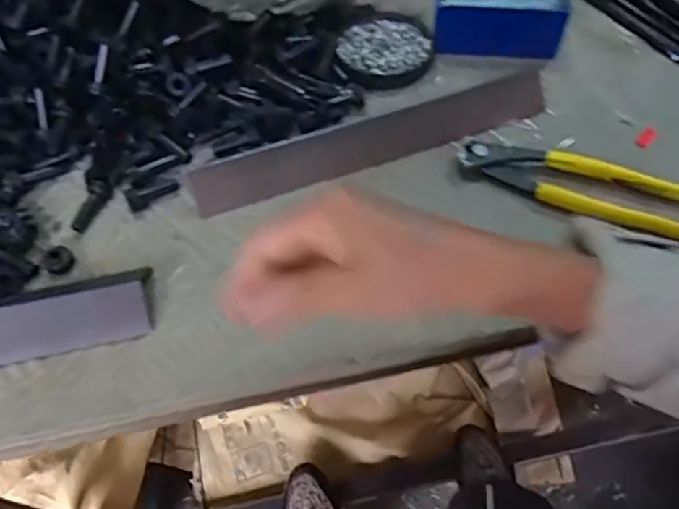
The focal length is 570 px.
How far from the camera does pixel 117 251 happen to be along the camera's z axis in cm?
39.5

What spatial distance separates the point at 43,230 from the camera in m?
0.407

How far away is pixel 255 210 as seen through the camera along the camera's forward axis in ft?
1.360

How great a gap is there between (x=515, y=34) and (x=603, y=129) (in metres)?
0.125

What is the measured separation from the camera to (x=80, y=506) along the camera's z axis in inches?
30.55

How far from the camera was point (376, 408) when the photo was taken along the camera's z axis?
104.2 centimetres

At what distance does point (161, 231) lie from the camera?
0.402m

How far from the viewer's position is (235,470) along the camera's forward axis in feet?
3.187

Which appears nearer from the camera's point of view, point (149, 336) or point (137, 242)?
point (149, 336)

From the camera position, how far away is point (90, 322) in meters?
0.356

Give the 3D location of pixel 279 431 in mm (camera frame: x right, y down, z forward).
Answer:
(-105, 310, 996)

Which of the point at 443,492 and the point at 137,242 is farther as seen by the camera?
the point at 443,492

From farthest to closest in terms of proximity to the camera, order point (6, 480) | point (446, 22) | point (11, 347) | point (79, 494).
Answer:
point (79, 494)
point (6, 480)
point (446, 22)
point (11, 347)

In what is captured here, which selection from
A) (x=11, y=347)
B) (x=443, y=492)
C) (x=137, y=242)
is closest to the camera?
(x=11, y=347)

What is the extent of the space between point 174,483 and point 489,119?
0.967m

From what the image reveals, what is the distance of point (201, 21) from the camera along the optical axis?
1.551ft

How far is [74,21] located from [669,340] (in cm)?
45.0

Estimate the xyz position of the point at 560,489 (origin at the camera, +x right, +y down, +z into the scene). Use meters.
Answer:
(0.413, 0.439, 1.062)

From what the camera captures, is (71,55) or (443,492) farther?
(443,492)

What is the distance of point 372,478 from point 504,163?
73.3 cm

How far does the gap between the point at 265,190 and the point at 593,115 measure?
0.894ft

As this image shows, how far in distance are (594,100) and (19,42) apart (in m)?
0.463

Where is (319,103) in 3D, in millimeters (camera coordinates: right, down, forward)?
(-16, -118, 442)
